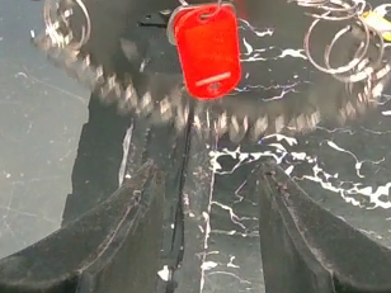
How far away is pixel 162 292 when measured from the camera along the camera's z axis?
495mm

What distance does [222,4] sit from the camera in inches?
5.99

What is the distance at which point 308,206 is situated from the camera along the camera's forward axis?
107mm

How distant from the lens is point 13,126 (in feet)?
1.890

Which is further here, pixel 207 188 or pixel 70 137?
pixel 70 137

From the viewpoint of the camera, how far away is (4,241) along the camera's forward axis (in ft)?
1.733

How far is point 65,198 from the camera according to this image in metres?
0.536

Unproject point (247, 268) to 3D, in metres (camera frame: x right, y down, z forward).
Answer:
(0.050, 0.116, 0.486)

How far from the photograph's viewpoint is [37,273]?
7.0 centimetres

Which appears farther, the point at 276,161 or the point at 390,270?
the point at 276,161

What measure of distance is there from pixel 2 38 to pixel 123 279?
606 millimetres

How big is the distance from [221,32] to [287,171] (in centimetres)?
37.8

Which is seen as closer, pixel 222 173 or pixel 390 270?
pixel 390 270

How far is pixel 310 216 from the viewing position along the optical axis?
0.101 m

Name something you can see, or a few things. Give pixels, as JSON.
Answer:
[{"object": "red-headed key", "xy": [205, 48]}]

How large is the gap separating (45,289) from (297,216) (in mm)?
63

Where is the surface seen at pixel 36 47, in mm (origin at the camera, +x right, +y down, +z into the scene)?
(-196, -122, 613)
